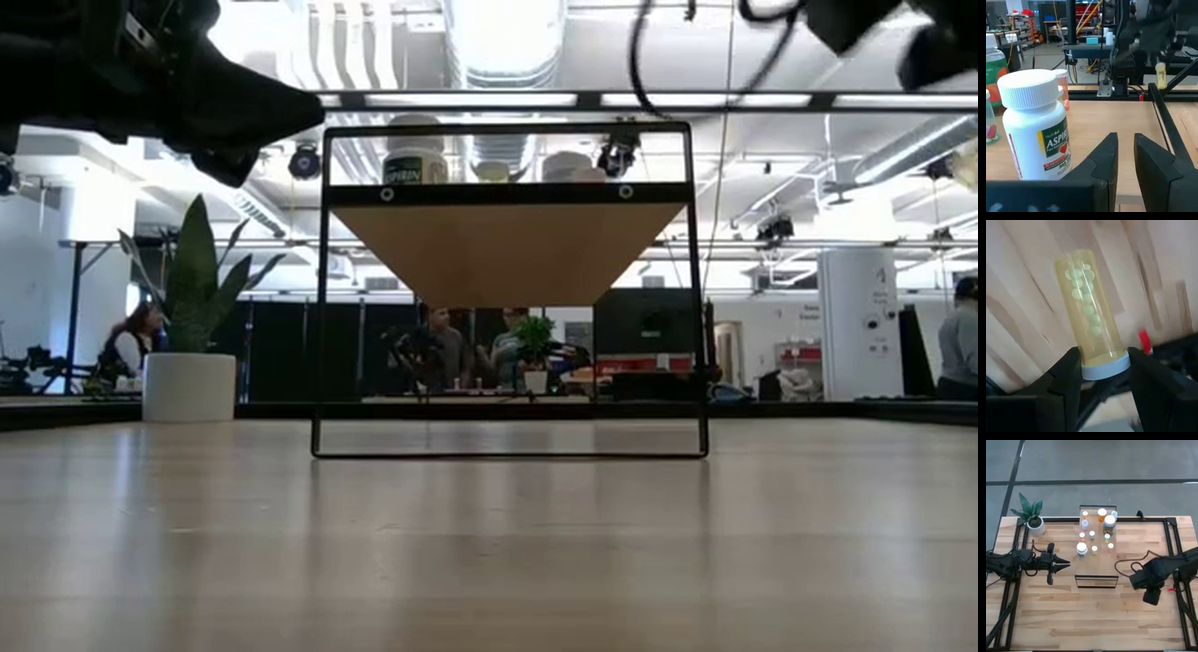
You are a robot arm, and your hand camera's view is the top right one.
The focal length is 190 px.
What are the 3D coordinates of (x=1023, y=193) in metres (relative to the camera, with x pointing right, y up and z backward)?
(-0.013, -0.016, -0.037)

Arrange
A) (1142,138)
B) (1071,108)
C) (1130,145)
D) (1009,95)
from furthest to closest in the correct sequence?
(1071,108)
(1130,145)
(1009,95)
(1142,138)

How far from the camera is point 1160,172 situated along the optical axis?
6.3 centimetres

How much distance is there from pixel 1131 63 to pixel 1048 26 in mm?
5164

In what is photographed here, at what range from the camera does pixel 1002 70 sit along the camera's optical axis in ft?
0.95

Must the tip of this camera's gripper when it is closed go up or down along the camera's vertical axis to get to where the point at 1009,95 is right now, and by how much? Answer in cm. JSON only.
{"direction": "up", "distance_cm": 2.8}

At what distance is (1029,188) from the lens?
0.118 feet

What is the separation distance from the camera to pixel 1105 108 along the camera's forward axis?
0.30 m

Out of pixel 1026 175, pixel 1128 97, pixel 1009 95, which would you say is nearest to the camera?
pixel 1009 95

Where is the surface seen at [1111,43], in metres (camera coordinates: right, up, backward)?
(0.101, 0.313, -0.960)

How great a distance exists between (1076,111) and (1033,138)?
15.4 cm

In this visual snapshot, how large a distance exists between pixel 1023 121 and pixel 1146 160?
0.329 ft

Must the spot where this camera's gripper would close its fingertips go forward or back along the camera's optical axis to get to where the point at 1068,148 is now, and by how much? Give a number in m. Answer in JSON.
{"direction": "forward", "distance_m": 0.069}

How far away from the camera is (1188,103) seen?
0.63 metres

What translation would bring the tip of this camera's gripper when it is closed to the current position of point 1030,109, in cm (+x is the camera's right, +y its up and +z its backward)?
(-6.4, 1.8, -3.4)

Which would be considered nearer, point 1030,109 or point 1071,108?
point 1030,109

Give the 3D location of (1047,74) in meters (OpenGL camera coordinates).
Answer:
(-0.035, 0.025, -0.154)

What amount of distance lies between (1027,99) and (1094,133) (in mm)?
119

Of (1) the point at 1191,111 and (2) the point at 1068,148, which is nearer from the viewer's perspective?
(2) the point at 1068,148

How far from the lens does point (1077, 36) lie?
1.06 metres

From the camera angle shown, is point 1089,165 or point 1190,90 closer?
point 1089,165

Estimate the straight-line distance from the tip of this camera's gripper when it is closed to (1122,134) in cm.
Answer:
12.8

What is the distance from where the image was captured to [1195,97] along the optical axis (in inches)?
25.31

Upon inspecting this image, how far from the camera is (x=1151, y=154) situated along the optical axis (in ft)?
0.25

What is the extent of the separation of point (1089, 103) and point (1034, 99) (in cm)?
19.0

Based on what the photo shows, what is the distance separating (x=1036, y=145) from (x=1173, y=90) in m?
0.66

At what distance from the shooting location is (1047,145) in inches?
6.10
